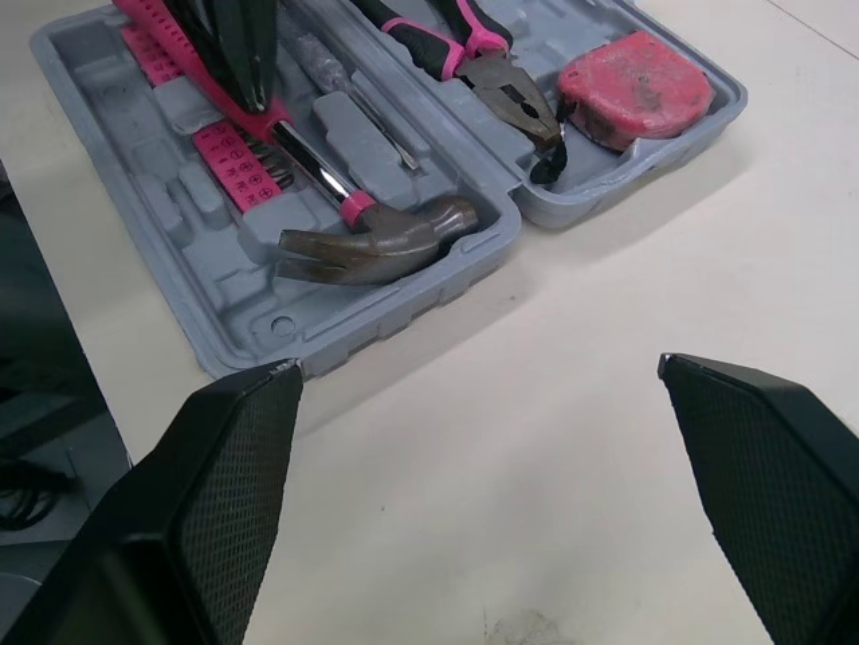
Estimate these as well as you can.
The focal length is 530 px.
**Question:** What width must the gripper clear to close on the tape measure? Answer in a sentence.
**Answer:** My estimate is 6.1cm.

**Question:** Along the viewing direction, how far away is the tape measure? Tell me briefly.
**Answer:** Close to 22.7cm.

**Question:** Depth reading at the pliers? Tell me briefly.
**Answer:** Looks like 24.6cm.

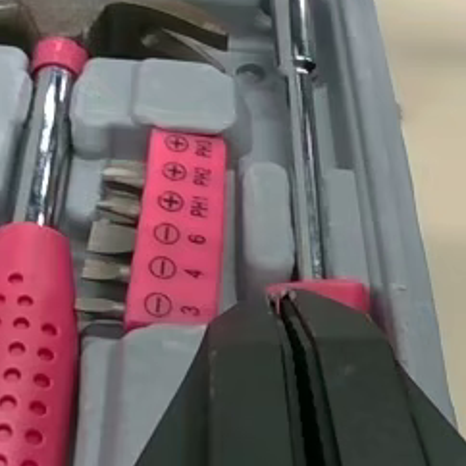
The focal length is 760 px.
**Question:** What width must the gripper clear to close on the bit holder? Answer in a sentence.
**Answer:** My estimate is 1.5cm.

**Question:** Along the viewing direction, how far away is the bit holder? Tell me briefly.
**Answer:** Close to 13.5cm.

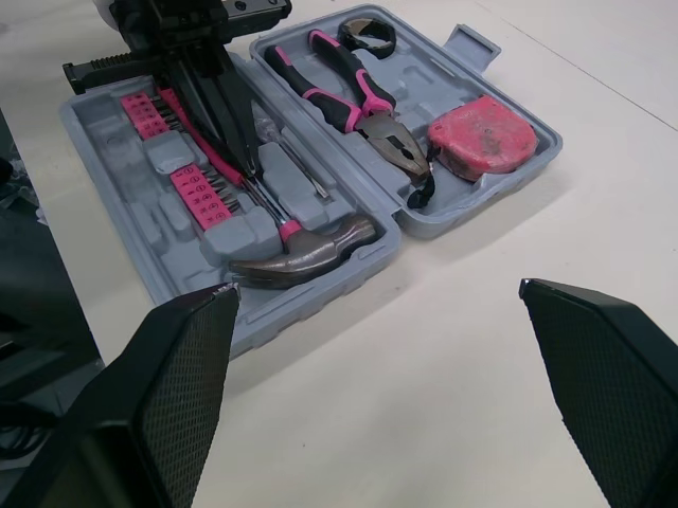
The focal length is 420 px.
**Question:** What width must the gripper clear to close on the pink tape measure? Answer in a sentence.
**Answer:** My estimate is 6.0cm.

**Question:** Along the viewing direction, how far away is the pink-handled pliers? Tell me briefly.
**Answer:** Close to 27.9cm.

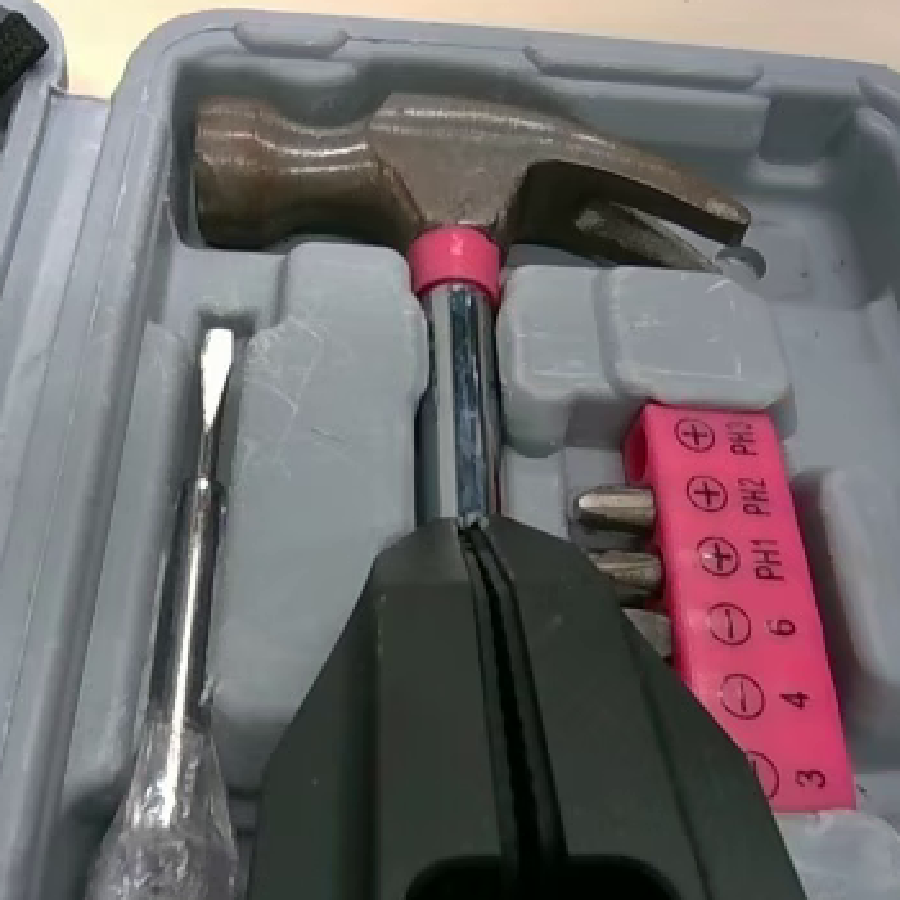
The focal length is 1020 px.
**Question:** Along the viewing direction, how far away is the hammer? Tell me briefly.
**Answer:** Close to 12.6cm.

